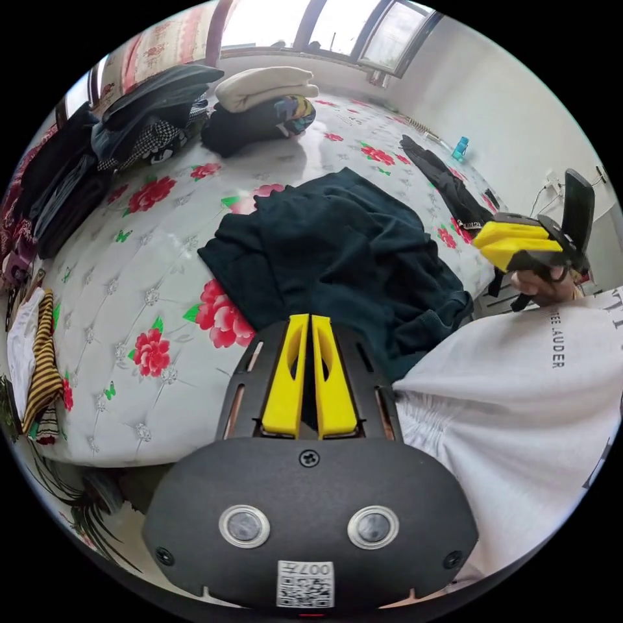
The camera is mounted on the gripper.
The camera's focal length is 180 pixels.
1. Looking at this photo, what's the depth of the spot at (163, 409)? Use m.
0.208 m
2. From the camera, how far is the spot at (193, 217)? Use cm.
30.6 cm
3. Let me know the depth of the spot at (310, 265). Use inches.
11.9 in
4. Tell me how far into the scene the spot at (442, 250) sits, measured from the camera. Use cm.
43.1 cm
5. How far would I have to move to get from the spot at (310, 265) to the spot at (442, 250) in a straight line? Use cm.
41.3 cm
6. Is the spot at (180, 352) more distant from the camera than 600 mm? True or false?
false
